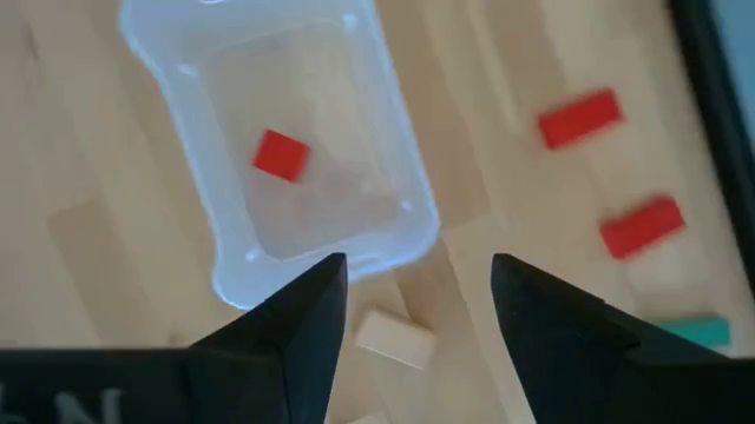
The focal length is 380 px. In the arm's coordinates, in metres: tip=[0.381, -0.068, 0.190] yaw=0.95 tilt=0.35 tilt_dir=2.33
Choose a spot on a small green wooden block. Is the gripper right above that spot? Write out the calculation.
Small green wooden block: pixel (706, 331)
Going straight down, the gripper lands at: (374, 231)
Offset right in the image ≈ 0.289 m
Offset up in the image ≈ -0.087 m
Image right, in the arm's axes = (cos(yaw), sin(yaw)) = (cos(0.95), sin(0.95)) = (0.582, 0.813)
Image up, in the arm's axes = (-sin(yaw), cos(yaw)) = (-0.813, 0.582)
Move = offset right * image right + offset up * image up = 0.289 * (0.582, 0.813) + (-0.087) * (-0.813, 0.582) = (0.239, 0.184) m
New position = tip + move = (0.381, -0.068) + (0.239, 0.184) = (0.620, 0.116) m
Distance to move = sqrt(0.239^2 + 0.184^2) = 0.302 m
Lined up (within 0.02 m)? 0.302 >= 0.02, so no
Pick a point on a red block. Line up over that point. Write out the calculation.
Red block: pixel (583, 117)
Going straight down, the gripper lands at: (374, 231)
Offset right in the image ≈ 0.167 m
Offset up in the image ≈ 0.093 m
Image right, in the arm's axes = (cos(yaw), sin(yaw)) = (cos(0.95), sin(0.95)) = (0.582, 0.813)
Image up, in the arm's axes = (-sin(yaw), cos(yaw)) = (-0.813, 0.582)
Move = offset right * image right + offset up * image up = 0.167 * (0.582, 0.813) + 0.093 * (-0.813, 0.582) = (0.022, 0.190) m
New position = tip + move = (0.381, -0.068) + (0.022, 0.190) = (0.403, 0.122) m
Distance to move = sqrt(0.022^2 + 0.190^2) = 0.191 m
Lined up to begin with (within 0.02 m)? 0.191 >= 0.02, so no
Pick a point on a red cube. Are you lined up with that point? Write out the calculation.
Red cube: pixel (281, 157)
Going straight down, the gripper lands at: (374, 231)
Offset right in the image ≈ -0.068 m
Offset up in the image ≈ 0.056 m
Image right, in the arm's axes = (cos(yaw), sin(yaw)) = (cos(0.95), sin(0.95)) = (0.582, 0.813)
Image up, in the arm's axes = (-sin(yaw), cos(yaw)) = (-0.813, 0.582)
Move = offset right * image right + offset up * image up = -0.068 * (0.582, 0.813) + 0.056 * (-0.813, 0.582) = (-0.085, -0.023) m
New position = tip + move = (0.381, -0.068) + (-0.085, -0.023) = (0.296, -0.091) m
Distance to move = sqrt((-0.085)^2 + (-0.023)^2) = 0.088 m
Lined up (within 0.02 m)? 0.088 >= 0.02, so no
